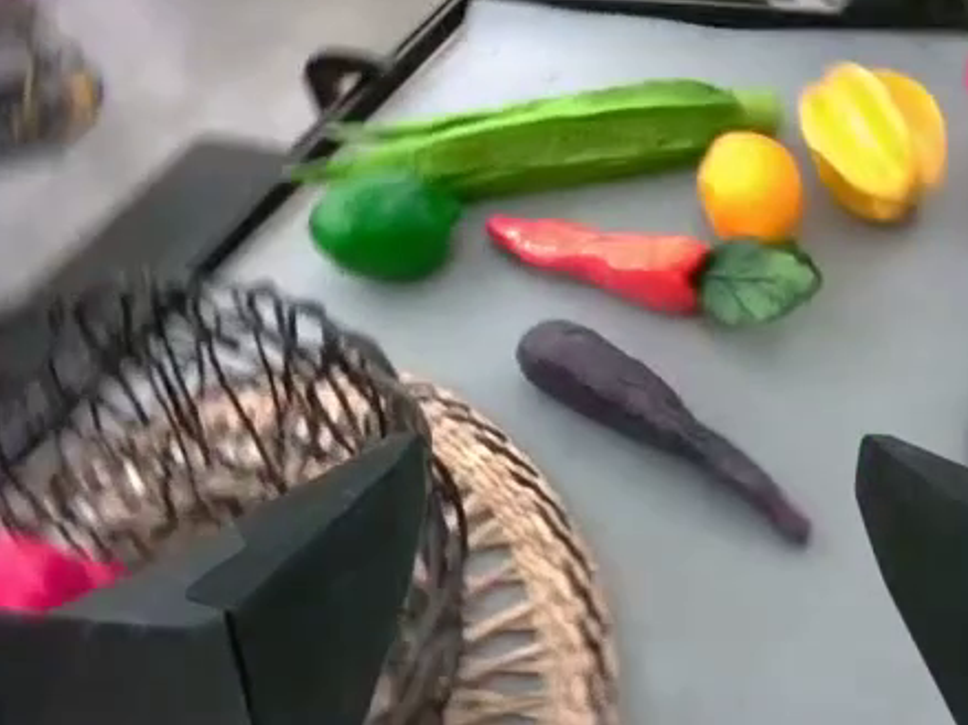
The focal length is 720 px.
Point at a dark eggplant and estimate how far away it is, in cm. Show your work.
Position in the image: (653, 415)
Opposite edges: (525, 335), (789, 496)
Span in the image = sqrt((789 - 525)**2 + (496 - 335)**2) = 309 px
Real span ~ 14.5 cm
Distance from the camera = focal length * real span / span in the image = 720 * 14.5 / 309 = 33.8 cm
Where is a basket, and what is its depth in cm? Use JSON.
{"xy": [155, 433], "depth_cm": 34.9}
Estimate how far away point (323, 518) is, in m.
0.075
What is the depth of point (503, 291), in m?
0.422
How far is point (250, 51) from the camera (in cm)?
250.8
